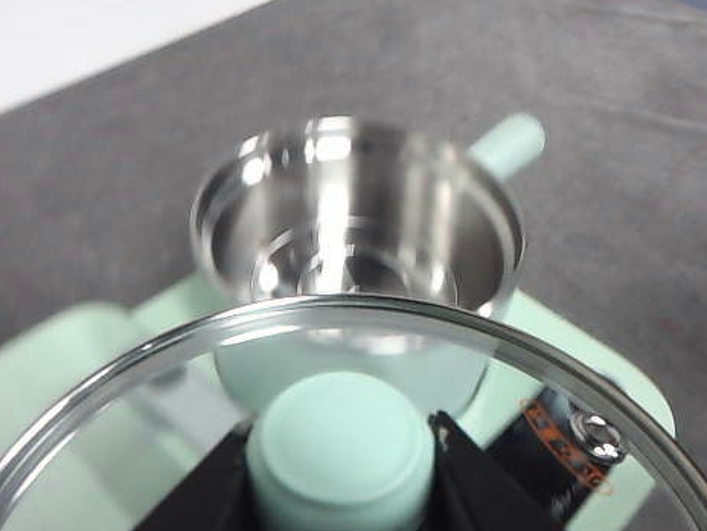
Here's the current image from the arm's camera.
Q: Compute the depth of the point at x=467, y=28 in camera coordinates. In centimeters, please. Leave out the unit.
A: 74.7
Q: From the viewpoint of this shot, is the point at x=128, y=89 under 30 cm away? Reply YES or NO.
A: NO
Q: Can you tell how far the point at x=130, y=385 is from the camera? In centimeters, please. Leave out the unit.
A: 17.6
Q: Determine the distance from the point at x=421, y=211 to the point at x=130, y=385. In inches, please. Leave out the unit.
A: 9.3
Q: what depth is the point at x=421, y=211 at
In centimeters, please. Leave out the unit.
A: 38.4
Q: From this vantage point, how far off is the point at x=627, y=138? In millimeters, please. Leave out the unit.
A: 623
